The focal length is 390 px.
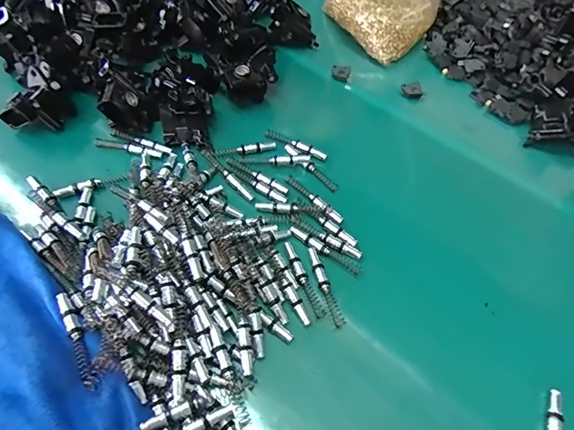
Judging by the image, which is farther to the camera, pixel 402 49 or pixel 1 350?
pixel 402 49

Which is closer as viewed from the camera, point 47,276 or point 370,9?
point 47,276

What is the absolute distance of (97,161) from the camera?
0.58 m

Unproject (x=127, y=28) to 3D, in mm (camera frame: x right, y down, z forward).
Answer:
(-221, -257, 546)

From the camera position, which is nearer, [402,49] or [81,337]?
[81,337]

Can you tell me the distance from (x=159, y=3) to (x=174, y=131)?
25.6 cm

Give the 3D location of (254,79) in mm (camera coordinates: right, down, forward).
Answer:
(-43, -179, 520)

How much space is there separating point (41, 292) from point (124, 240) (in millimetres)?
89

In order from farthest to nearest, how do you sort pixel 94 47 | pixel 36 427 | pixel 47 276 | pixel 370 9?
1. pixel 370 9
2. pixel 94 47
3. pixel 47 276
4. pixel 36 427

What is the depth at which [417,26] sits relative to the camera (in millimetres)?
618

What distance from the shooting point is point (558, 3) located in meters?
0.65

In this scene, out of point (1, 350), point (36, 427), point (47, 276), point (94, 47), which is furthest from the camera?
point (94, 47)

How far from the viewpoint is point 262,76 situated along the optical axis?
52.7cm

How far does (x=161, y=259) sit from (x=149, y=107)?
0.23 m

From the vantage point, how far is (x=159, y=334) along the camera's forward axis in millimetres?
346

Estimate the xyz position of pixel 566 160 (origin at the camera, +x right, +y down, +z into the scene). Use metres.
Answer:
(0.393, -0.076, 0.548)

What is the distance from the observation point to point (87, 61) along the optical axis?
1.713ft

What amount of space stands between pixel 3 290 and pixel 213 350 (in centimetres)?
21.2

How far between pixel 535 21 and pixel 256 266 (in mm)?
584

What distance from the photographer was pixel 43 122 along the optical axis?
1.635 feet

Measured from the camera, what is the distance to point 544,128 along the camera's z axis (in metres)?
0.53

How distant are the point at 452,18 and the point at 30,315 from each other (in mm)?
717

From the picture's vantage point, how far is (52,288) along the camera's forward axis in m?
0.38
